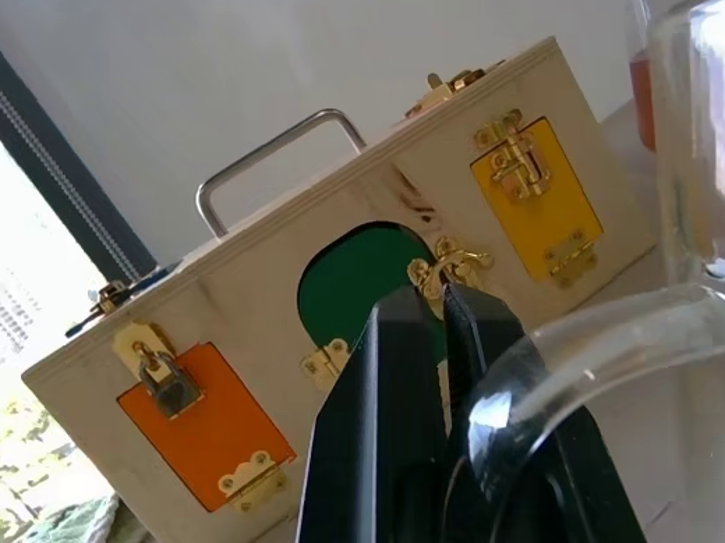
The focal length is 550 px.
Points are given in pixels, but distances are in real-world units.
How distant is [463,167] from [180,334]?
5.44 inches

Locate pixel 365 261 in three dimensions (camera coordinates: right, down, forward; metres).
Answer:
(0.002, -0.004, 0.235)

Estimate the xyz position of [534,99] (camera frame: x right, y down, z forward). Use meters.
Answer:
(0.078, -0.078, 0.246)

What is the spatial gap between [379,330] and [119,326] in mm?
173

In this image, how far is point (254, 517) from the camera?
23.7cm

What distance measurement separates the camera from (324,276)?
0.761ft

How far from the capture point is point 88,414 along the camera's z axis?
218 millimetres

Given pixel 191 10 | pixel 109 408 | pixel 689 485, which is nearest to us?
pixel 689 485

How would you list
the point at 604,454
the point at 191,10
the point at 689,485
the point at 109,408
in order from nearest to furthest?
the point at 604,454 < the point at 689,485 < the point at 109,408 < the point at 191,10

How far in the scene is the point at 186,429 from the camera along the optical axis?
227mm

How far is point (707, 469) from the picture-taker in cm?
14.7

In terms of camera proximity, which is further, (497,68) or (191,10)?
(191,10)

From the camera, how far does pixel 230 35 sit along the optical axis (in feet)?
1.711

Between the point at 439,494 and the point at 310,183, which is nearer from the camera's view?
the point at 439,494

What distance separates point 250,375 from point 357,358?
0.163 metres

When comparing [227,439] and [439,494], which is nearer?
[439,494]

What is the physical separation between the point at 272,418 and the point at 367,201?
100 millimetres

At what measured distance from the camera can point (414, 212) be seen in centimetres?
23.8

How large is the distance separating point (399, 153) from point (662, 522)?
0.528 ft

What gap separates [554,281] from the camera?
0.256 metres

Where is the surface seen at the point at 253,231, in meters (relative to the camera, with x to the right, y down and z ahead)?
(-0.044, -0.016, 0.224)

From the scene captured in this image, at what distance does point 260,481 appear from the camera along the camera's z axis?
23.6 centimetres
